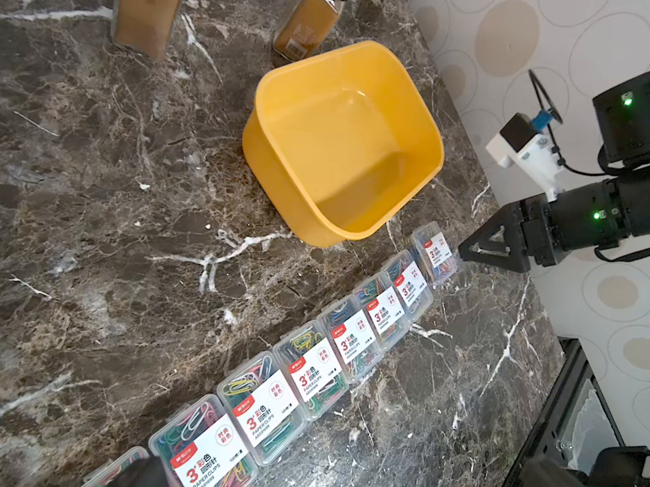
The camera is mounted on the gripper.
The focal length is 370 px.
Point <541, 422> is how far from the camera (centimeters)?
About 53.3 cm
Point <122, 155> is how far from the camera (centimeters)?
About 31.2 cm
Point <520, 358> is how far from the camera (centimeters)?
About 55.3 cm
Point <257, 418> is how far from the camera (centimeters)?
About 28.1 cm
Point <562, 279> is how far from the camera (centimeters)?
About 67.2 cm
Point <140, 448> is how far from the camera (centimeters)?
About 24.5 cm
